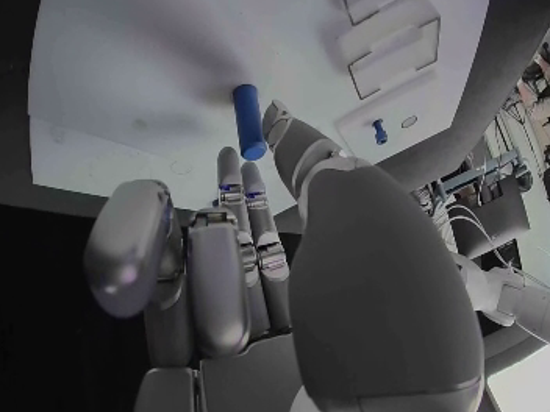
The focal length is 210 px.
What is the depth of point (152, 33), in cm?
7.7
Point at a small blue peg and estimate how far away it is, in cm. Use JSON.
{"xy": [250, 120], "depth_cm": 11.8}
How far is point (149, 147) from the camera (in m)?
0.139
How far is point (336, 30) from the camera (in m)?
0.117
